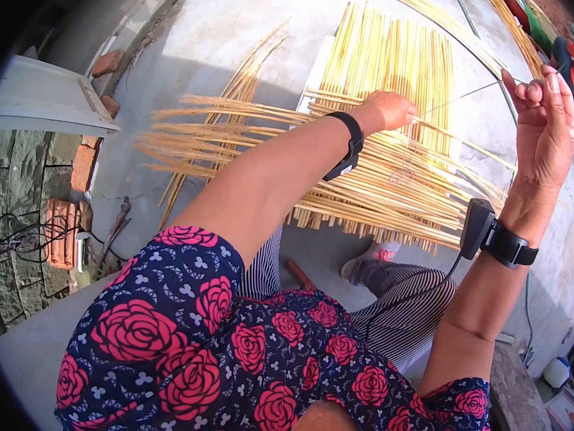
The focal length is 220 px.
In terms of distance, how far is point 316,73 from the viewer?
44.1 centimetres

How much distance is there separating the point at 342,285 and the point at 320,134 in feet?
2.10

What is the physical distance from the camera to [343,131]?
0.833ft

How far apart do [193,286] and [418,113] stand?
0.56 meters

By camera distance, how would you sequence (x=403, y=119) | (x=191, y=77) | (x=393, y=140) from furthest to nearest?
1. (x=191, y=77)
2. (x=393, y=140)
3. (x=403, y=119)

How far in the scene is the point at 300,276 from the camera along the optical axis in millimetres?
722

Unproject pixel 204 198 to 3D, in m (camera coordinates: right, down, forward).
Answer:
(-0.070, -0.015, 0.179)

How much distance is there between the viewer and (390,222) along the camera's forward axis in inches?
17.10

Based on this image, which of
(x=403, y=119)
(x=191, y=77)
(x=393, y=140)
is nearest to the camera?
(x=403, y=119)

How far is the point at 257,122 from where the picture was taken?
705 mm

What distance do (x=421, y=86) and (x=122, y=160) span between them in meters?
1.07

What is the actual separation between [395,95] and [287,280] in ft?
2.08

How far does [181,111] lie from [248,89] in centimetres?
27.1

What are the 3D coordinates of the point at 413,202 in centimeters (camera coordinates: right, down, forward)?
(28.7, -3.3, 44.5)

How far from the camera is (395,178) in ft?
1.42

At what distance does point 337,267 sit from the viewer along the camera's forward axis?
0.74m

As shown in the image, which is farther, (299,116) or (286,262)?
(286,262)

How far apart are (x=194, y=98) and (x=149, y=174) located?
407mm

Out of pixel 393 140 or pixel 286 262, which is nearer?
pixel 393 140

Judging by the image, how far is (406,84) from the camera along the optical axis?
1.365ft

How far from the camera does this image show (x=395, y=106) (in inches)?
11.36

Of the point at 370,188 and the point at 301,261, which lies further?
the point at 301,261

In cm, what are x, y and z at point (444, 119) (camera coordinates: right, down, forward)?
(40.1, -25.7, 42.5)
